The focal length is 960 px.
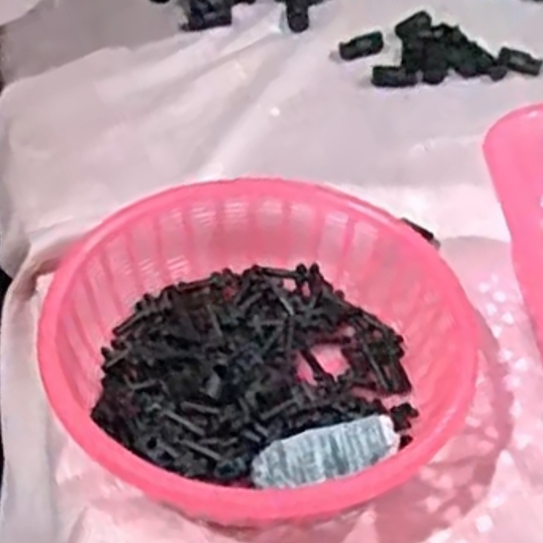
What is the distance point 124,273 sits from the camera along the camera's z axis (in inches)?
17.36

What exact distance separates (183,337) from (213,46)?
0.25 metres

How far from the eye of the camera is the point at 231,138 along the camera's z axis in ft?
1.78

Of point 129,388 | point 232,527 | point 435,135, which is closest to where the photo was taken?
point 232,527

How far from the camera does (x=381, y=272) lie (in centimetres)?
44.7

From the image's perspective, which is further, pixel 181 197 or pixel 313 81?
pixel 313 81

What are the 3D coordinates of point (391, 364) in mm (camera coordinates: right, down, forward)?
(53, 41, 426)

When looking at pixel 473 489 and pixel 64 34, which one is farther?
pixel 64 34

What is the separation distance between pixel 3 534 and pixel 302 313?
0.21 meters

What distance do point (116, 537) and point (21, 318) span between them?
144mm

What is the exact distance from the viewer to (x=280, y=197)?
44.6cm

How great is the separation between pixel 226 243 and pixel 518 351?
0.469 feet

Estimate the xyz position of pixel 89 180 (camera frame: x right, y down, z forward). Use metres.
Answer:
(-0.099, -0.049, 0.527)

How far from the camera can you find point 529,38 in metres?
0.62

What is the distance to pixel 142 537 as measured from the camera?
35.9 centimetres

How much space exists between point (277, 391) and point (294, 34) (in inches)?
11.64

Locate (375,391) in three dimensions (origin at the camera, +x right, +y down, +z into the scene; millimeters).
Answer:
(45, 52, 415)

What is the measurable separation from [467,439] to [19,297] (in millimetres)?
218

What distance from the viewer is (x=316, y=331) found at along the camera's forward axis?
43.8 cm

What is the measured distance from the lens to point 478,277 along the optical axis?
46.9 cm

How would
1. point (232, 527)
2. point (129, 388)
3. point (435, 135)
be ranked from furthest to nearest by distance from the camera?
point (435, 135) → point (129, 388) → point (232, 527)

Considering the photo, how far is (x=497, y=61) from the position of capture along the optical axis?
595 mm
